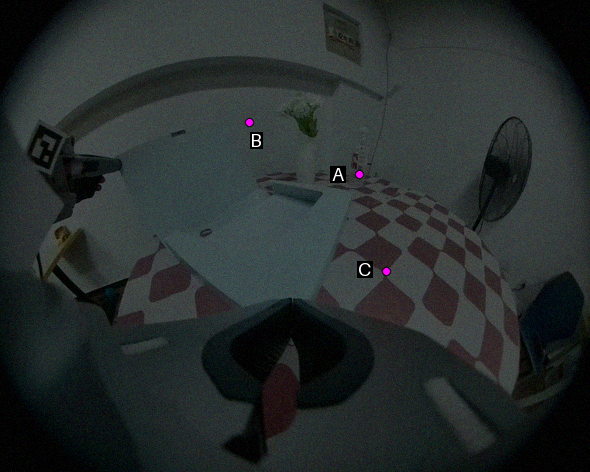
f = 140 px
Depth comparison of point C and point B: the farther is point B.
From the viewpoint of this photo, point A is 18.9 inches away.
